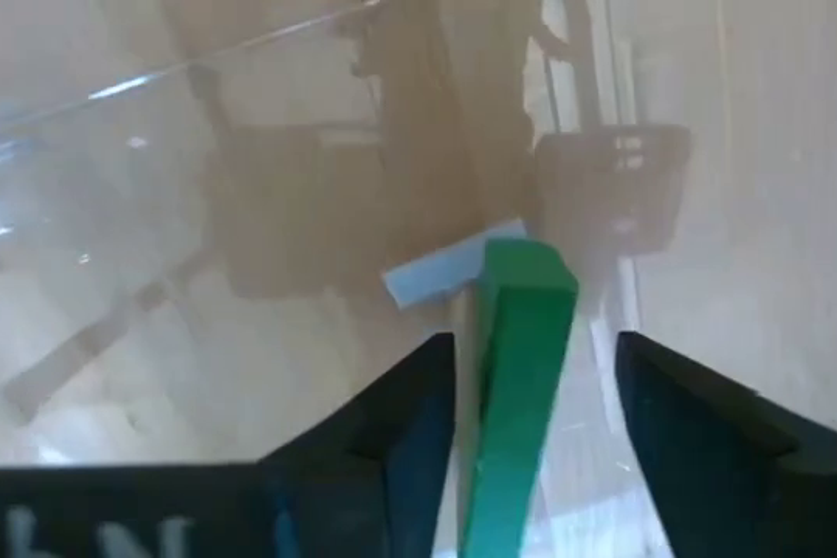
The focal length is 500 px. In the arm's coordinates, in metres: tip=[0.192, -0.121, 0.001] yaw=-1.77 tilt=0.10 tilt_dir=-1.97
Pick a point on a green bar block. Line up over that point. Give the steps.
Green bar block: pixel (516, 365)
Spot straight below the gripper: (530, 360)
Offset right in the picture ≈ -0.007 m
Offset up in the picture ≈ 0.013 m
Picture right, in the arm's axes = (cos(yaw), sin(yaw)) = (cos(-1.77), sin(-1.77)) = (-0.198, -0.980)
Picture up, in the arm's axes = (-sin(yaw), cos(yaw)) = (0.980, -0.198)
Move = offset right × picture right + offset up × picture up = -0.007 × (-0.198, -0.980) + 0.013 × (0.980, -0.198) = (0.014, 0.004) m
Goal = tip + move = (0.192, -0.121) + (0.014, 0.004) = (0.206, -0.117) m
Length of the move = √(0.014² + 0.004²) = 0.015 m
Already lined up (within 0.02 m)? 0.015 < 0.02, so yes
